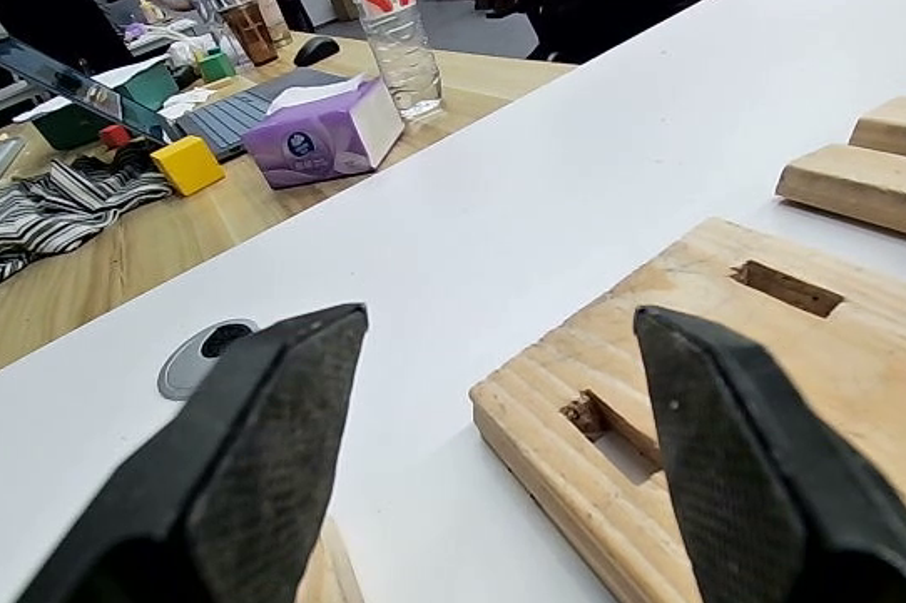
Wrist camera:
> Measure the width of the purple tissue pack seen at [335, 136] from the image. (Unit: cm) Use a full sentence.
The purple tissue pack seen at [335, 136] measures 6.9 centimeters across.
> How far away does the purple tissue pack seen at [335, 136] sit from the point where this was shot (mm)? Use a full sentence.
The distance from the camera to the purple tissue pack seen at [335, 136] is 448 millimeters.
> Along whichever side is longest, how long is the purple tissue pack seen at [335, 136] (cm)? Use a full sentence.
The true length of the purple tissue pack seen at [335, 136], not its pixel size, is 14.2 centimeters.
